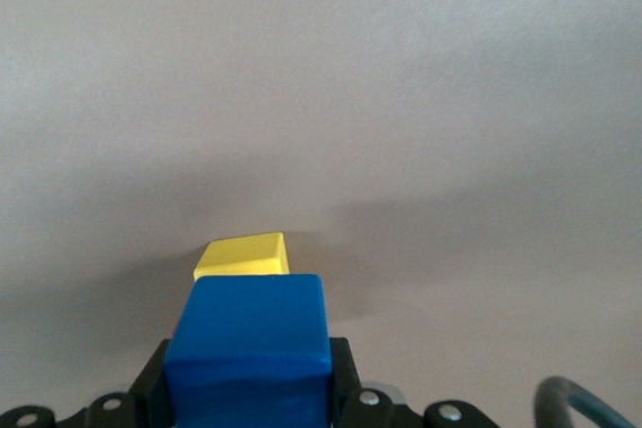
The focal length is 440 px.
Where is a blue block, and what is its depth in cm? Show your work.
Location: (248, 366)
Edges: (165, 371), (331, 371)
Apparent span = 331 - 165 = 166 px
True span ~ 5.0 cm
Distance from the camera = focal length * true span / apparent span = 440 * 5.0 / 166 = 13.3 cm
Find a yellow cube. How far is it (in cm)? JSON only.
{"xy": [255, 254], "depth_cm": 25.4}
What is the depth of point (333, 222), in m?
0.284
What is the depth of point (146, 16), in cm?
25.8
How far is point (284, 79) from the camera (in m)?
0.264
